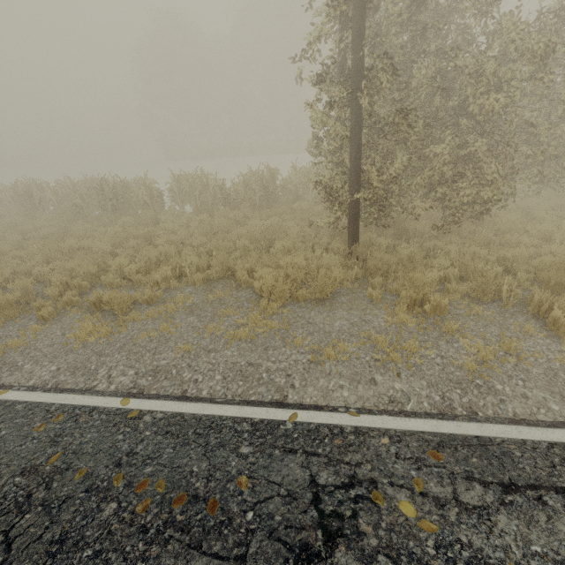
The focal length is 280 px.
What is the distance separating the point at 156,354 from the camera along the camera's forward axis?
4988 mm

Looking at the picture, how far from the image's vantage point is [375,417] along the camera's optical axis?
135 inches

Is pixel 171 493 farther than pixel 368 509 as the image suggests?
Yes

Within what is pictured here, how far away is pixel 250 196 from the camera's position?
38.4ft

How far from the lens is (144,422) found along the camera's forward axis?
3.63 metres

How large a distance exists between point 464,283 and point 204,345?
5279 millimetres

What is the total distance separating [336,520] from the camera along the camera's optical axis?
8.34 feet

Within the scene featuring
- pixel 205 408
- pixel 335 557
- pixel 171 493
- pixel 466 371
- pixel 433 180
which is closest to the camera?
pixel 335 557

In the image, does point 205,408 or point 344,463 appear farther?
point 205,408

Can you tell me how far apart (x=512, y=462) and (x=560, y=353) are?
7.83ft

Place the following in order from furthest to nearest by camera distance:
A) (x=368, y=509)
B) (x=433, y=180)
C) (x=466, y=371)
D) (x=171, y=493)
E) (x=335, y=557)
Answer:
(x=433, y=180) → (x=466, y=371) → (x=171, y=493) → (x=368, y=509) → (x=335, y=557)

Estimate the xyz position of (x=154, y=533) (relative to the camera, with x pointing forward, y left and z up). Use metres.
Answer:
(2.57, 1.16, -2.28)

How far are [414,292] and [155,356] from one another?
16.3 feet

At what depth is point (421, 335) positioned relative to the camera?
479 centimetres

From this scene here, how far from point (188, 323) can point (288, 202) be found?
8161mm

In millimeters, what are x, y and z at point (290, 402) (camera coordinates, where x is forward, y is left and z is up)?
(3844, -114, -1628)

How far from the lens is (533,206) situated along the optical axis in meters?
9.04

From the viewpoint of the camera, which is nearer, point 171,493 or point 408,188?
point 171,493

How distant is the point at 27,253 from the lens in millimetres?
9383

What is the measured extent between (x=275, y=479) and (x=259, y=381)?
4.81 feet

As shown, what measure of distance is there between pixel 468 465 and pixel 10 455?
5.16 metres

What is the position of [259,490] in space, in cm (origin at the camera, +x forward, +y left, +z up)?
(281, 23, -207)
